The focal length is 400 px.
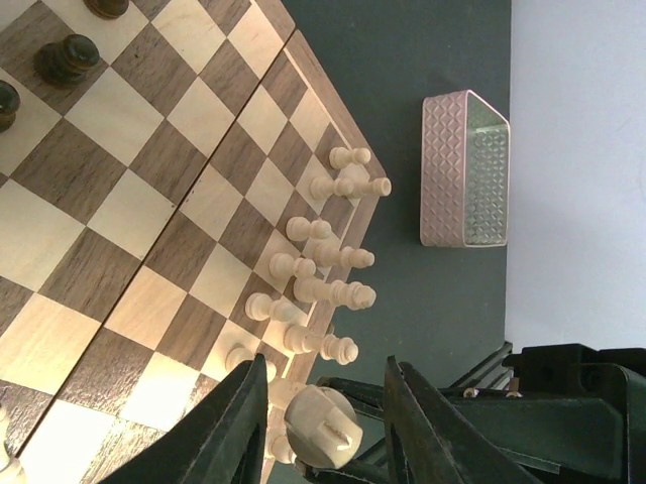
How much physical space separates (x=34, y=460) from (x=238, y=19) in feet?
0.733

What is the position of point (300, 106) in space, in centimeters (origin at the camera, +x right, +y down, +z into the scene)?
(-1.6, -8.9, 25.5)

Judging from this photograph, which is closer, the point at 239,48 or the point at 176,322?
the point at 176,322

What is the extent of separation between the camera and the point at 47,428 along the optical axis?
0.151 m

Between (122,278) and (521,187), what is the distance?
765 mm

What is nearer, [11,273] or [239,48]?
[11,273]

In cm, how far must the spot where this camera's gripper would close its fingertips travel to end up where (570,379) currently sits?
8.7

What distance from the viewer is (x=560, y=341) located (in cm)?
72.6

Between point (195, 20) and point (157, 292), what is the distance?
5.30 inches

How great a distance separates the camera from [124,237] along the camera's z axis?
17.1 centimetres

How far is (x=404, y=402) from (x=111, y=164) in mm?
154

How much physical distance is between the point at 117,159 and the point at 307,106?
132 mm

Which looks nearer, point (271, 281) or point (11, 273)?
point (11, 273)

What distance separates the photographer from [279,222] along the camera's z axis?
0.801 ft

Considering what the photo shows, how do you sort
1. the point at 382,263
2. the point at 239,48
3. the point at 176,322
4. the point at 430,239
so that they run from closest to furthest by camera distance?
the point at 176,322 → the point at 239,48 → the point at 382,263 → the point at 430,239

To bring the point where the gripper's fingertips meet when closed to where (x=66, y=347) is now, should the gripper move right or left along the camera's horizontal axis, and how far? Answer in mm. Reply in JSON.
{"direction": "left", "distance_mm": 103}

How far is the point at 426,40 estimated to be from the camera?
17.72 inches

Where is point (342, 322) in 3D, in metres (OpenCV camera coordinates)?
(0.016, 0.066, 0.341)

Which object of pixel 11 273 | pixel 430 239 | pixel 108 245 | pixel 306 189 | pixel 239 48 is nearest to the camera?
pixel 11 273

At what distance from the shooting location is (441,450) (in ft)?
0.179

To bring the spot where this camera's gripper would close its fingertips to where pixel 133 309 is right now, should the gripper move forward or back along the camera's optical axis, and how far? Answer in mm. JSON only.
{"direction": "forward", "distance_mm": 79}

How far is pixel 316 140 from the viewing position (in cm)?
26.9

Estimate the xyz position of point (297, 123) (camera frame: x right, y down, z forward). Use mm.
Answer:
(-17, -77, 253)

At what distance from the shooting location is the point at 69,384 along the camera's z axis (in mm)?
156

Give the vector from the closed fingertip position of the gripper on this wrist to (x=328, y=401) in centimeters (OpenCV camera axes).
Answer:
(0.0, 0.6, 0.2)

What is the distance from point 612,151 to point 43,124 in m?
0.805

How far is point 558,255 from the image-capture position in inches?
28.56
